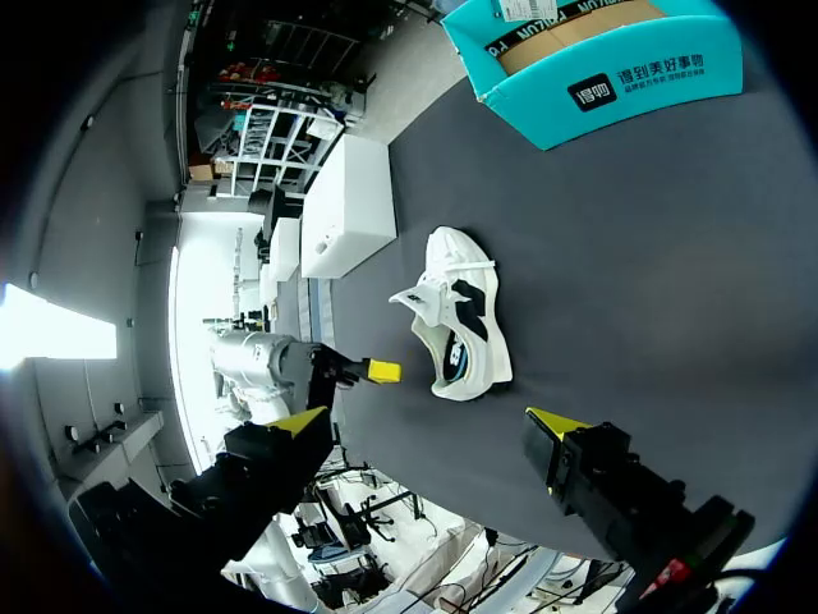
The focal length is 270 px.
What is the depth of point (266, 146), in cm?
265.5
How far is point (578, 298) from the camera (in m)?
0.317
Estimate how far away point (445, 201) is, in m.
0.501
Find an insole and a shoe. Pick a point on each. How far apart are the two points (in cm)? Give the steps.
Insole: at (455, 357), depth ≈ 39.3 cm
Shoe: at (453, 297), depth ≈ 39.1 cm
Gap in the image plane ≈ 8.9 cm
Depth gap = 39.3 − 39.1 = 0.2 cm
Total distance = √(gap in the image plane² + depth gap²) = √(8.9² + 0.2²) = 8.9 cm
